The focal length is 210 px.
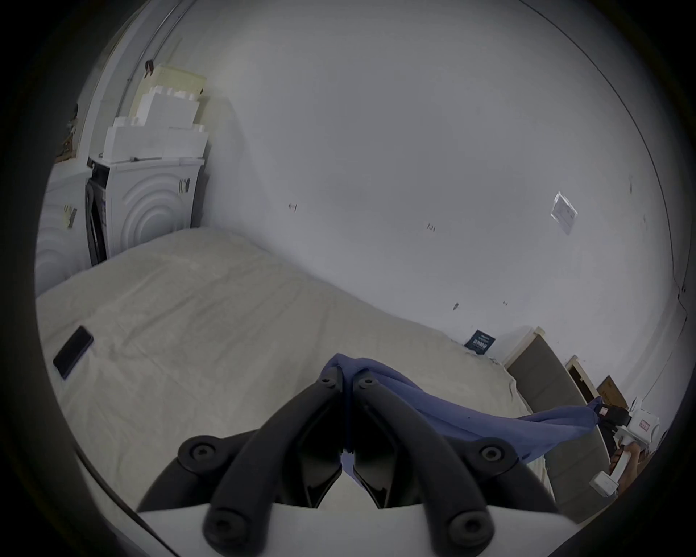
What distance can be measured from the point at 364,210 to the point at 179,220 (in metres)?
1.02

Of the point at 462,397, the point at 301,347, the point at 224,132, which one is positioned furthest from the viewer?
the point at 224,132

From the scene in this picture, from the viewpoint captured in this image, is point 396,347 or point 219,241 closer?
point 396,347

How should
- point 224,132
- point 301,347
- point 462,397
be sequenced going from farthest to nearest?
point 224,132
point 462,397
point 301,347

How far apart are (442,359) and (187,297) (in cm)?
103.7

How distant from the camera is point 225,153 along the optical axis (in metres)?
0.90

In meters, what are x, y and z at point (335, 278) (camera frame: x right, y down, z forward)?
(-0.070, -0.003, 1.056)

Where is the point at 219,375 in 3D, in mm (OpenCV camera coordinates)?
(-310, 232, 397)

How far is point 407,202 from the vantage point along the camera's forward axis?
2.798 feet

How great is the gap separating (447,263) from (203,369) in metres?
1.03

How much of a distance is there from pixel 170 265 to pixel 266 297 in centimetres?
40.9

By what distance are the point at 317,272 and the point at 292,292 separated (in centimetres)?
26.5

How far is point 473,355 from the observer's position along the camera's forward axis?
3.203ft

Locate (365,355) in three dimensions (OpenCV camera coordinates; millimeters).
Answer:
(60, 265, 682)

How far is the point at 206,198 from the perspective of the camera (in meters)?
1.02

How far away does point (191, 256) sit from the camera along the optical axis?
681 millimetres

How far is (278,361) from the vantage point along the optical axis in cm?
51.5

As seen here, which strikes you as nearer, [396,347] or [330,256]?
[396,347]

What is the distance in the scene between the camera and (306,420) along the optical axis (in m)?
0.06

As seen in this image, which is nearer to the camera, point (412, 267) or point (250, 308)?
point (250, 308)

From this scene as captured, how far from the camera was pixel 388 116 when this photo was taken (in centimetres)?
70.9

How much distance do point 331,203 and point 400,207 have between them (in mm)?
316

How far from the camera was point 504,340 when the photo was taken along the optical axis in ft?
3.32
